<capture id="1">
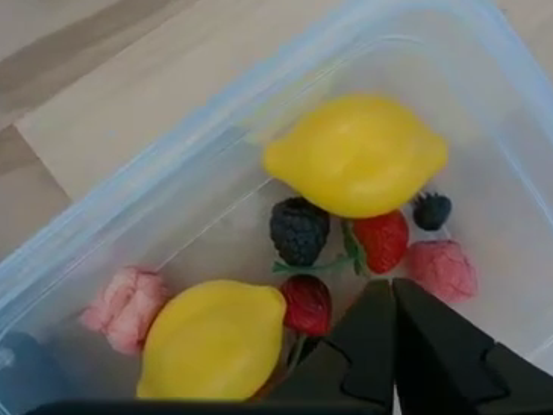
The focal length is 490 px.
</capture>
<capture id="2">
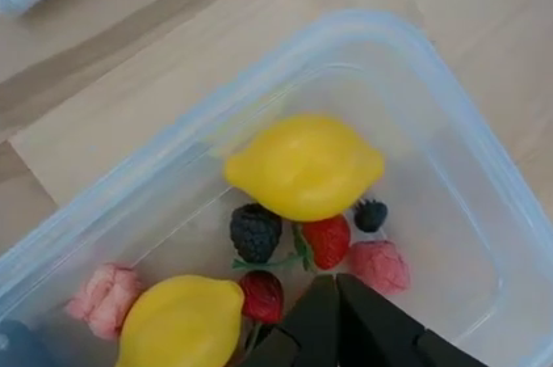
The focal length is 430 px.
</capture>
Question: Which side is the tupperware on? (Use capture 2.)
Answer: right

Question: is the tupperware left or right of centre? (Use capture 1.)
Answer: right

